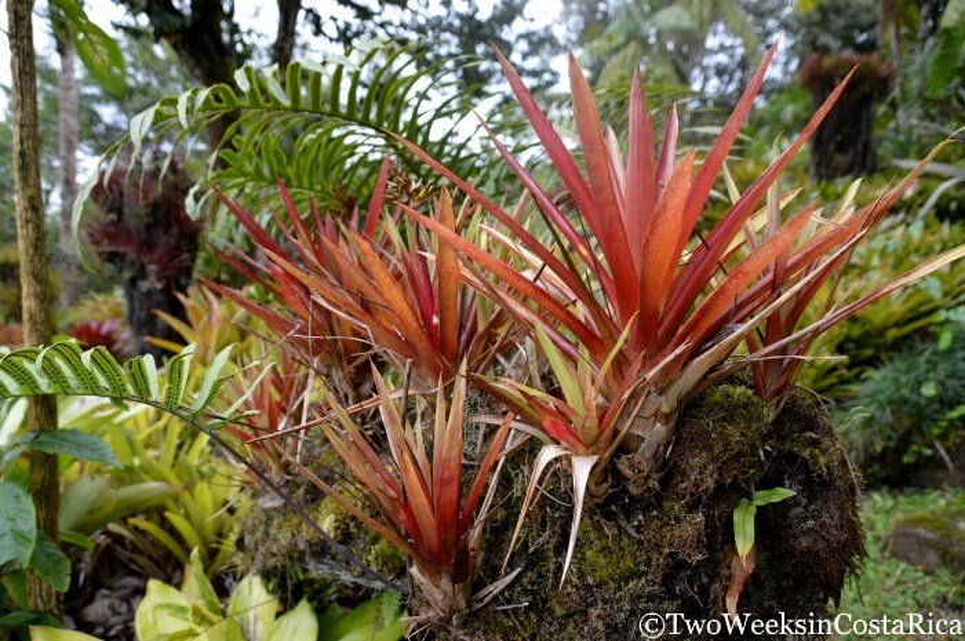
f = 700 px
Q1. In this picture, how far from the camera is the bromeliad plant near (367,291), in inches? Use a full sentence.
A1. The estimated depth of the bromeliad plant near (367,291) from the camera is 33.9 inches.

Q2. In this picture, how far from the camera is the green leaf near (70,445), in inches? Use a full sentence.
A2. The estimated depth of the green leaf near (70,445) from the camera is 42.5 inches.

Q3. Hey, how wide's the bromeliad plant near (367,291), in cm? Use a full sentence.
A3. The width of the bromeliad plant near (367,291) is 36.8 centimeters.

